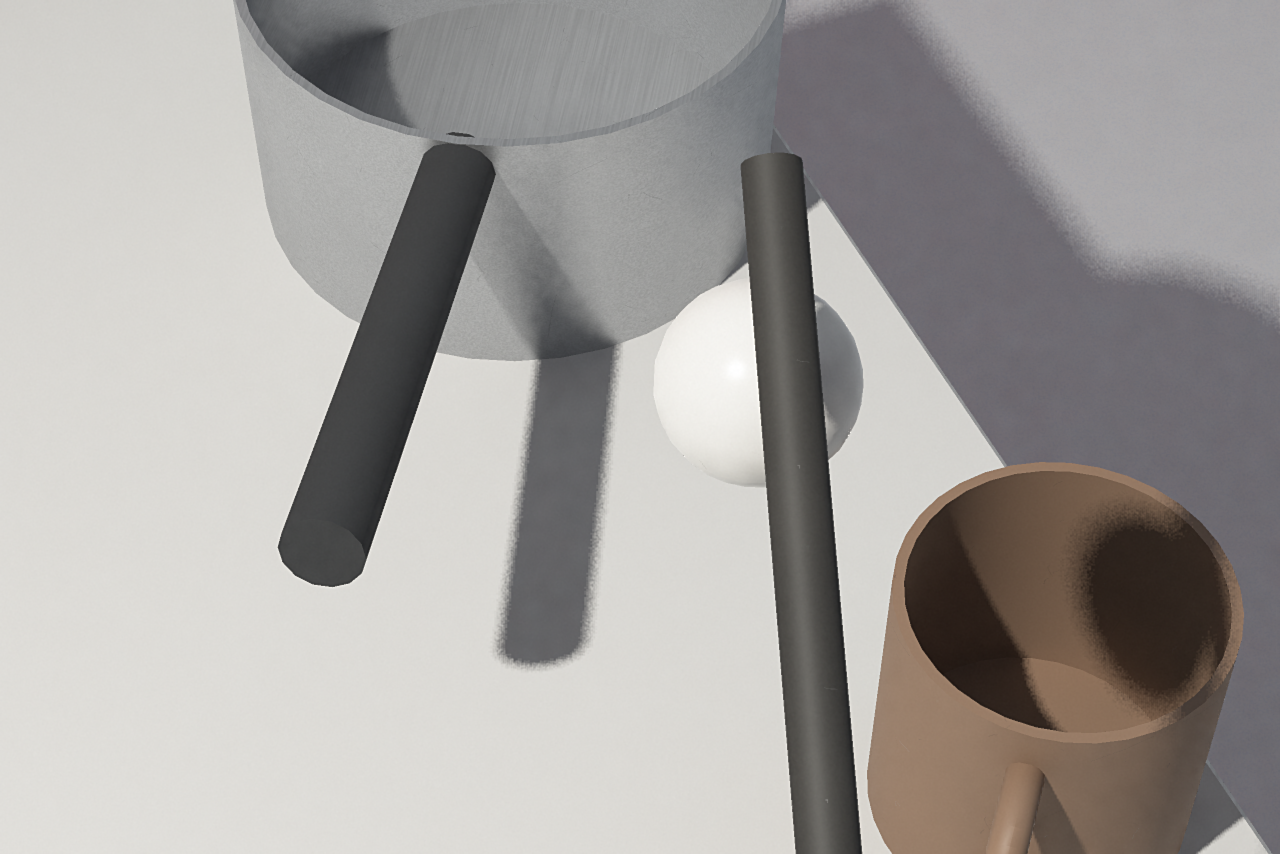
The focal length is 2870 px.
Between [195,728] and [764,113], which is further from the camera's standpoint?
[764,113]

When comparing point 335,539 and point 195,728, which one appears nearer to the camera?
point 335,539

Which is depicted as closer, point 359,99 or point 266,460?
point 266,460

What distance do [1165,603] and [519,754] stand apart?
0.182 m

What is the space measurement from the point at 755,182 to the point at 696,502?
14.06 inches

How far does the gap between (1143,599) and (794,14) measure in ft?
4.561

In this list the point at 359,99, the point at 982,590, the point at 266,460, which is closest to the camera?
the point at 982,590

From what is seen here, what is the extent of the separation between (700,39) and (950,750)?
0.331 meters

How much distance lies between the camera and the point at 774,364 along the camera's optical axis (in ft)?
1.631

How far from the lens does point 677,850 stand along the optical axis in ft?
2.555

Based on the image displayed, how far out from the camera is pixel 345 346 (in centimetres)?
89.5

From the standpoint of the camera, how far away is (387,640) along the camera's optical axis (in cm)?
82.3

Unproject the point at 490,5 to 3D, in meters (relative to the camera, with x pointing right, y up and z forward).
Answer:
(-0.052, 0.146, 0.993)

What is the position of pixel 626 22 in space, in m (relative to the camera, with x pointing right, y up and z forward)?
(-0.005, 0.139, 0.988)

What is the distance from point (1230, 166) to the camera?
6.641 feet

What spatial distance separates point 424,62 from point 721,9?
104 millimetres

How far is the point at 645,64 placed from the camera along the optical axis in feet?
3.197

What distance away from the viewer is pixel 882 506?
33.73 inches

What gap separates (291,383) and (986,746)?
0.908 ft

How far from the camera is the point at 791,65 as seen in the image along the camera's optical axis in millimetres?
2086

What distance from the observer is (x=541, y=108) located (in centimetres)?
96.0

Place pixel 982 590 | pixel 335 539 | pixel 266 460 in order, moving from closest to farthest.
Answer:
pixel 335 539, pixel 982 590, pixel 266 460

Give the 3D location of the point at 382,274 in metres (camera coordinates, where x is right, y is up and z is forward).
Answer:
(-0.069, 0.041, 0.775)
